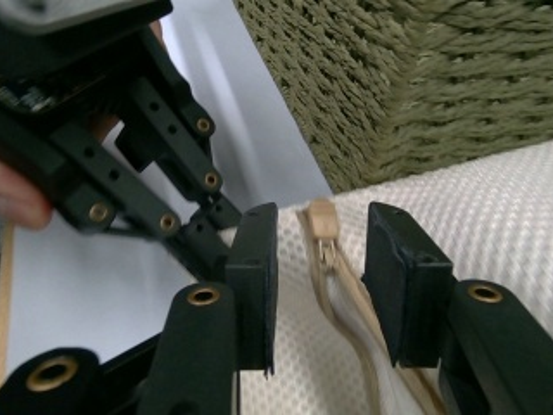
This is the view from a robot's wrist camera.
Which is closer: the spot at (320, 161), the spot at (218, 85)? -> the spot at (320, 161)
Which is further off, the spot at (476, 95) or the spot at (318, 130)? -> the spot at (318, 130)
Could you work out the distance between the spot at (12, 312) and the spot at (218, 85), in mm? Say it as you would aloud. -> one hundred seventy-two millimetres
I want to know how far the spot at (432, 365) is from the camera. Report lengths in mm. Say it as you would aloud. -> seventy-two millimetres
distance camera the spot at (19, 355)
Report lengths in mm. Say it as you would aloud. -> one hundred fifty-eight millimetres
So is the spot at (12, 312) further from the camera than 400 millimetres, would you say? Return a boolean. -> false
